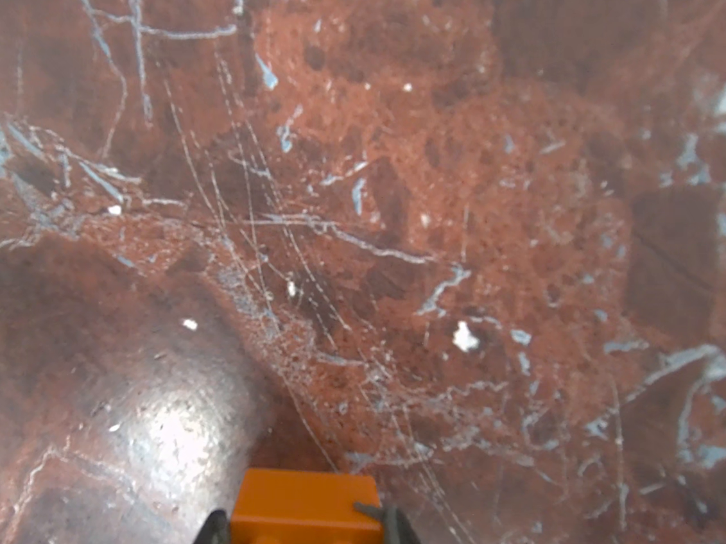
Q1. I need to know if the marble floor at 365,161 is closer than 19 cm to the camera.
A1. yep

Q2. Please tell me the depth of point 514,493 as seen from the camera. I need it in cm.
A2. 11.0 cm

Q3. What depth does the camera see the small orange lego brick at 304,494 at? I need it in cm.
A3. 9.2 cm

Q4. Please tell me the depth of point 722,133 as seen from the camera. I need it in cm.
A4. 10.7 cm

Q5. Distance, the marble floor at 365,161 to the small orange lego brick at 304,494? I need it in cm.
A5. 7.0 cm

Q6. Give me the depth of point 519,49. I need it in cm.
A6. 10.1 cm

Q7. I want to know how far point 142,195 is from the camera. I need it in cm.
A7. 9.6 cm

